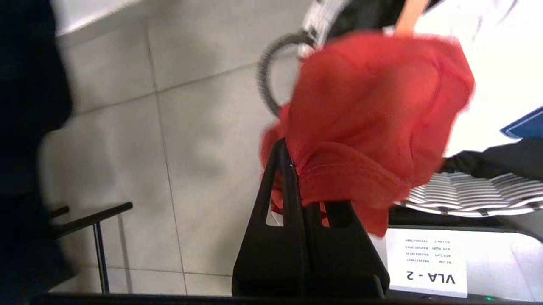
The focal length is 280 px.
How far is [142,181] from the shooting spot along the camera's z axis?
3.293 ft

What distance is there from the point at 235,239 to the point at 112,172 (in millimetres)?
580

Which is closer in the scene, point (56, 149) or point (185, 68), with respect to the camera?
point (185, 68)

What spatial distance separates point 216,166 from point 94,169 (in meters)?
0.59

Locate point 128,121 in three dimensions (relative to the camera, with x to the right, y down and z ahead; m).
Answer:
(-0.526, -0.122, 1.009)

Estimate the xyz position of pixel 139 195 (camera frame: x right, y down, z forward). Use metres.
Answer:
(-0.490, 0.150, 1.015)

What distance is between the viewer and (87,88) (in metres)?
1.08

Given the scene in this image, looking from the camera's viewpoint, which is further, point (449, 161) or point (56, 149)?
point (56, 149)

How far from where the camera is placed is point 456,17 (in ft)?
1.02

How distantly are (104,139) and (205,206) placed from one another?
52.4 cm

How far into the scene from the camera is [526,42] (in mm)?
266

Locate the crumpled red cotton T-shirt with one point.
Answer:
[373,123]

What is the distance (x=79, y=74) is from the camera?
3.583 feet

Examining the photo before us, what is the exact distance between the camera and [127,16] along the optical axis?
850 millimetres

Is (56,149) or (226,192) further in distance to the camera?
(56,149)

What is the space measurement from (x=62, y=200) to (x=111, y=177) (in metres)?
0.35

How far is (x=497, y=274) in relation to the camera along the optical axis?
1.190 feet

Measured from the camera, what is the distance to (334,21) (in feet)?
1.27
